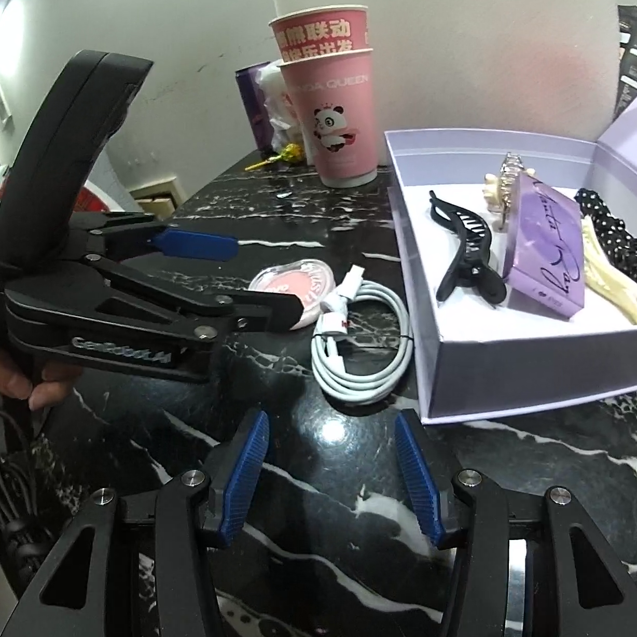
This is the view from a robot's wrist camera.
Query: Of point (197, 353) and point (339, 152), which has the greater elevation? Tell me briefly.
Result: It's point (197, 353).
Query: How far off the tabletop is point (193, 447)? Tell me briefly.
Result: It's 0.0 centimeters up.
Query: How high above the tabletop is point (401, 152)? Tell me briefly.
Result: It's 3.8 centimeters up.
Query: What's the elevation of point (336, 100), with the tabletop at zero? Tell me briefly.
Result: Its height is 9.1 centimeters.
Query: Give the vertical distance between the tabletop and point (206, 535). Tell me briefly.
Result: It's 6.4 centimeters up.
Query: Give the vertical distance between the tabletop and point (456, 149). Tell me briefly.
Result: It's 3.9 centimeters up.
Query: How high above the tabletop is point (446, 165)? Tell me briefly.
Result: Its height is 2.3 centimeters.
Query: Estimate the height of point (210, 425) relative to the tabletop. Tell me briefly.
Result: Its height is 0.0 centimeters.
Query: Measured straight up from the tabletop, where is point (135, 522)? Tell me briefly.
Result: It's 6.8 centimeters up.
